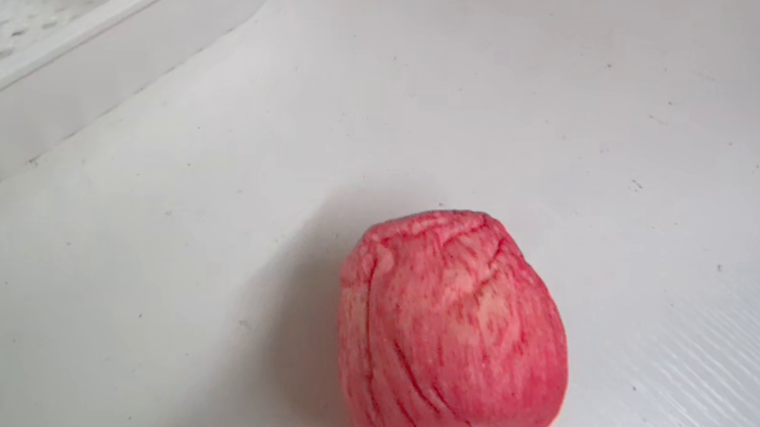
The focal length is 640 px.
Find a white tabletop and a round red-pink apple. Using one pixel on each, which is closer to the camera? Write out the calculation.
White tabletop: at (677, 36), depth: about 33.6 cm
Round red-pink apple: at (454, 339), depth: about 16.5 cm
Depths: 16.5 < 33.6
Closer to the camera: round red-pink apple
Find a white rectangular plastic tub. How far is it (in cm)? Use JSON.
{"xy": [80, 116], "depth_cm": 23.9}
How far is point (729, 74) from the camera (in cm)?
32.9
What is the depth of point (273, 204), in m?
0.245
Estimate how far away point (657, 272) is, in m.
0.261
